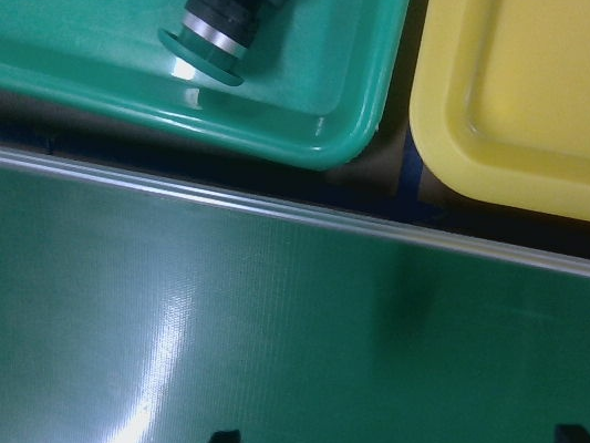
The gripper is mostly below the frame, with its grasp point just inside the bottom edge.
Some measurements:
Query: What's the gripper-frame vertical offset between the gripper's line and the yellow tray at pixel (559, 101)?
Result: That's 0.116 m up, gripper frame.
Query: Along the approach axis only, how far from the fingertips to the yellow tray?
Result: 0.075 m along the approach axis.
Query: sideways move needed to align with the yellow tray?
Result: Roughly 0.075 m right for the yellow tray.
